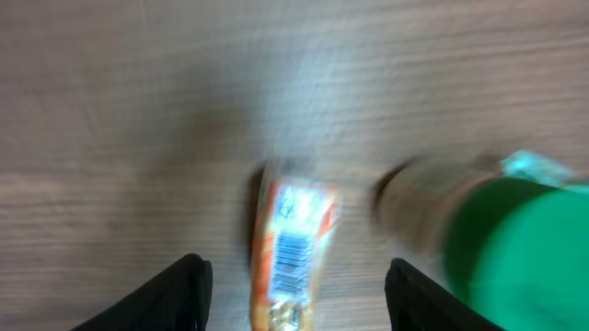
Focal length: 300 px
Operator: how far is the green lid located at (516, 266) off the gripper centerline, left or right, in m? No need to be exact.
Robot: 0.08 metres right or so.
